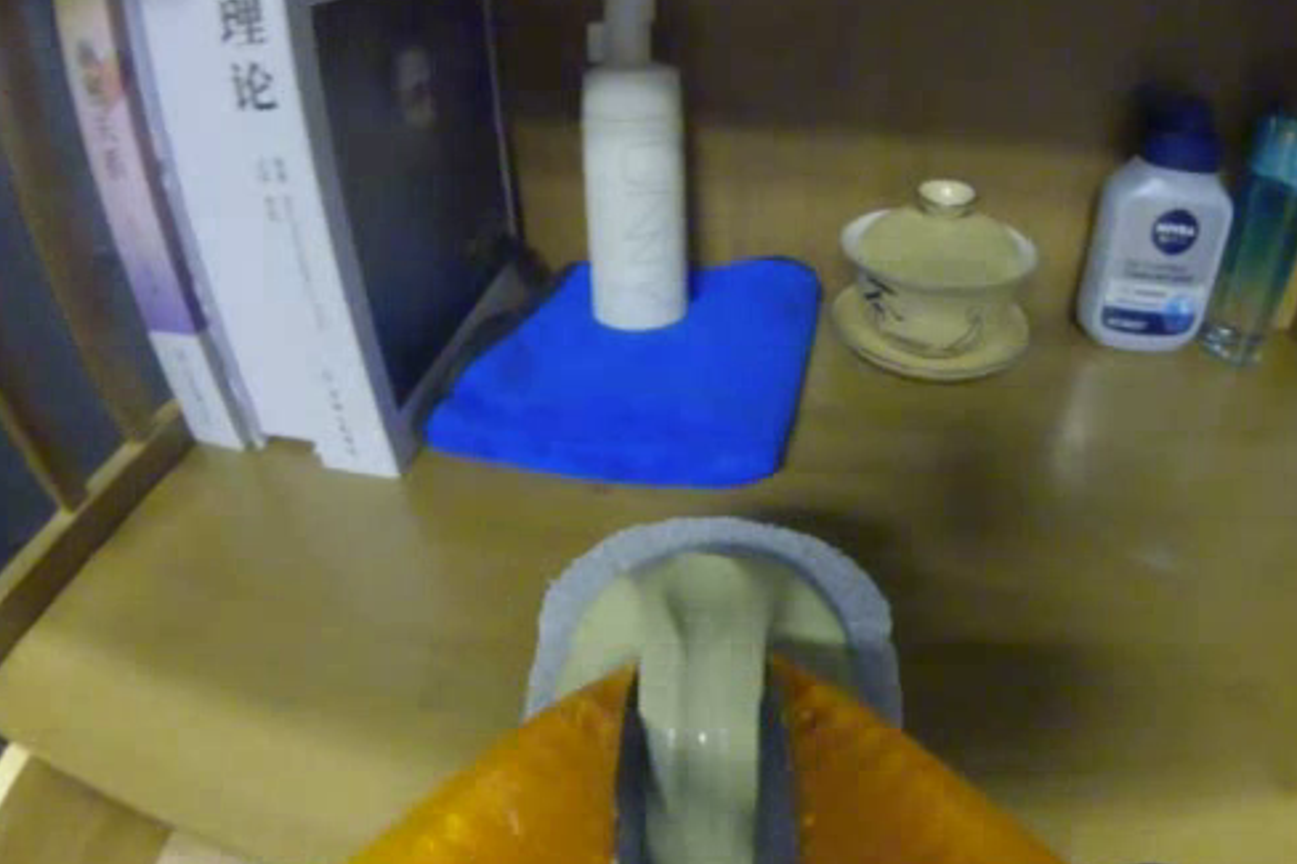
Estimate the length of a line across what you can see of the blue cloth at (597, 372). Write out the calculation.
Actual size ≈ 13.2 cm
Opposite edges: (461, 372), (803, 372)
Size in pixels = 803 - 461 = 342 px
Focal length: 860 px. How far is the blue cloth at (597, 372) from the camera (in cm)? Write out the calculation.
Distance from the camera = focal length * actual size / size in pixels = 860 * 13.2 / 342 = 33.2 cm
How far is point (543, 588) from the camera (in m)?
0.253
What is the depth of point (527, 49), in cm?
37.1
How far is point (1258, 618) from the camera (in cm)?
22.0
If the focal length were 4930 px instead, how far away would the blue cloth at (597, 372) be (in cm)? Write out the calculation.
Distance from the camera = focal length * actual size / size in pixels = 4930 * 13.2 / 342 = 190.3 cm
